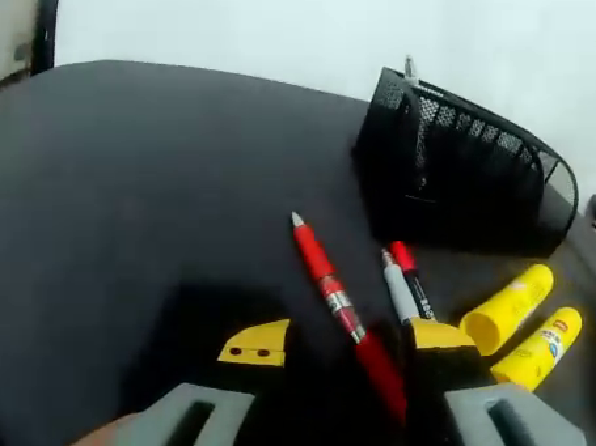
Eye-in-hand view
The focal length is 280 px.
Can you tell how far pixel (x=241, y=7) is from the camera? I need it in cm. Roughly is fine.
38
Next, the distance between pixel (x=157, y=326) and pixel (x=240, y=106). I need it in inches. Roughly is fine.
11
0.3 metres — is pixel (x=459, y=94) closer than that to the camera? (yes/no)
No
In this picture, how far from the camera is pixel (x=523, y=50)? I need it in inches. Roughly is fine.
15
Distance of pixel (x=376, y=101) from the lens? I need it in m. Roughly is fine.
0.24
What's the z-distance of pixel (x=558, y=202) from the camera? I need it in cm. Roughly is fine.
37
